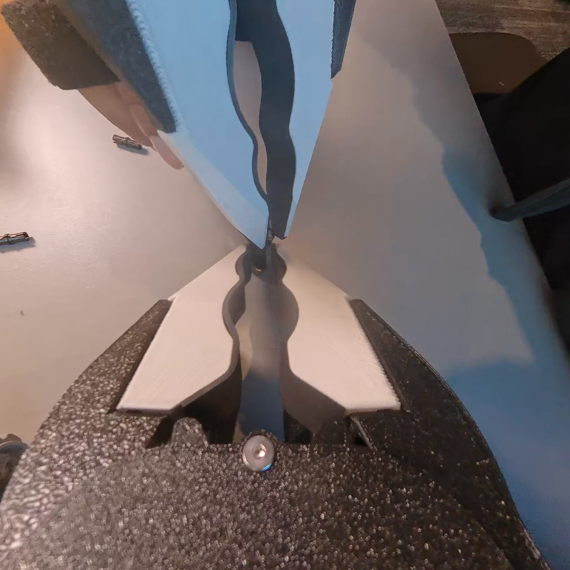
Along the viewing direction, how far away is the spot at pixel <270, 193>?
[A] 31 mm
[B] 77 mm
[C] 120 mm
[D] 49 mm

[C]

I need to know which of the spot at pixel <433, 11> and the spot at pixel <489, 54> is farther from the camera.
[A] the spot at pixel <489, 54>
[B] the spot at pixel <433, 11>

[A]

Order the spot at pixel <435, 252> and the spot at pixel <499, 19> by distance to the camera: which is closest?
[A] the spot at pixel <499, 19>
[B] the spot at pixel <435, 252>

[B]

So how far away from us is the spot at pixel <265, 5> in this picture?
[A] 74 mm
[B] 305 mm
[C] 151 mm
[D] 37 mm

[A]

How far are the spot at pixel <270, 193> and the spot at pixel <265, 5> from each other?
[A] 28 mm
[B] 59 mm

[B]

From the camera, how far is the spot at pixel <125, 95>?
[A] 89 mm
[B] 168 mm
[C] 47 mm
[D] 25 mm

[A]

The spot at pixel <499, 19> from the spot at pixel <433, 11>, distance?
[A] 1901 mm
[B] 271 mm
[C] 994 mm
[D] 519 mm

[A]

